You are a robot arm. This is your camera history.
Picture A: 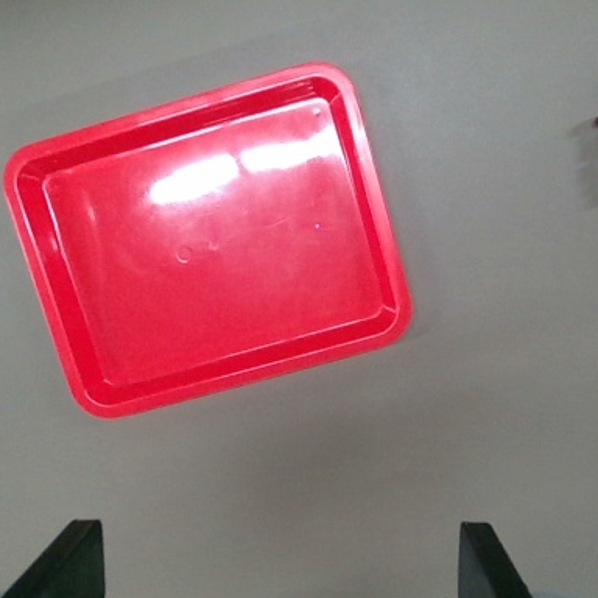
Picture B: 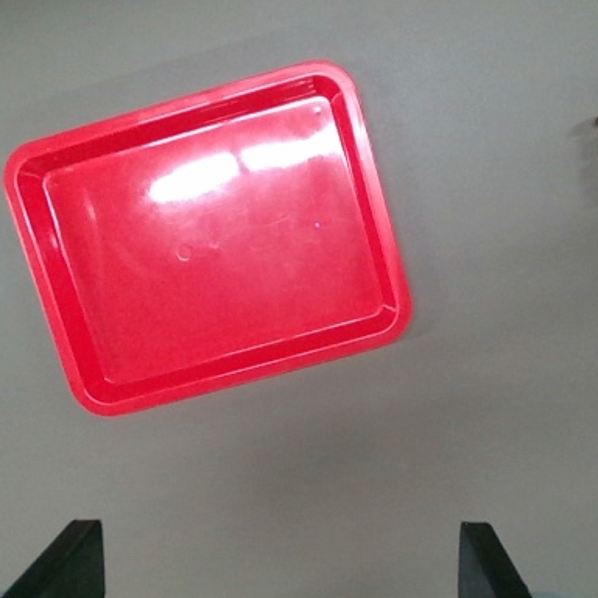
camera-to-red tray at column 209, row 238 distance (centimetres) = 57.7
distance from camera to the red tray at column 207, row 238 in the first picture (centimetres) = 57.7
